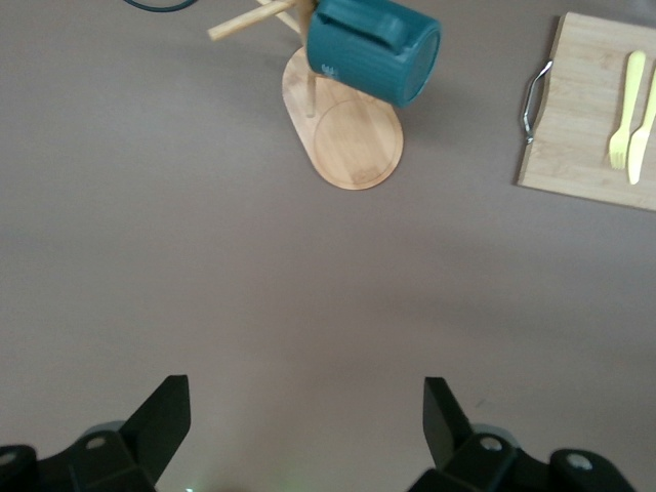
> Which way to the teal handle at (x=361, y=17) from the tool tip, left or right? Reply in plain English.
Looks like right.
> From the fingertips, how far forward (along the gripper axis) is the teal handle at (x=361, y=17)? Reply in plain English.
Approx. 6.9 inches.
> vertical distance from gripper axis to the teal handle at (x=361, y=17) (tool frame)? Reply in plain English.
Around 9.3 inches up, I think.
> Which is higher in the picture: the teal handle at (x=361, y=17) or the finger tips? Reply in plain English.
In the picture, the teal handle at (x=361, y=17) appears higher than the finger tips.
